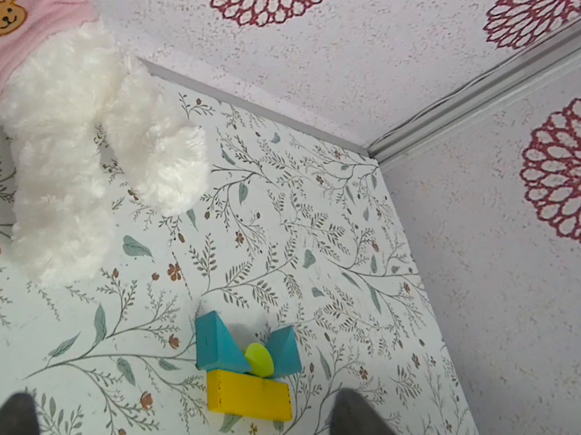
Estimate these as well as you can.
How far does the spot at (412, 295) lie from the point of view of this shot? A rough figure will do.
Close to 76 cm.

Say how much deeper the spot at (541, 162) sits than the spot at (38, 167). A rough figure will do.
Just about 47 cm.

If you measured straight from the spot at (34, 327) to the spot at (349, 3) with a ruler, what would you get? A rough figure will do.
The distance is about 48 cm.

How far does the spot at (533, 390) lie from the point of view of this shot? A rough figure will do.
Depth: 76 cm.

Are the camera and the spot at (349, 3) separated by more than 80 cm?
no

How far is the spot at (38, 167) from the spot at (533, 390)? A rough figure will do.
Close to 72 cm.

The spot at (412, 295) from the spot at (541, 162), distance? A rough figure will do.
Around 26 cm, point to point.

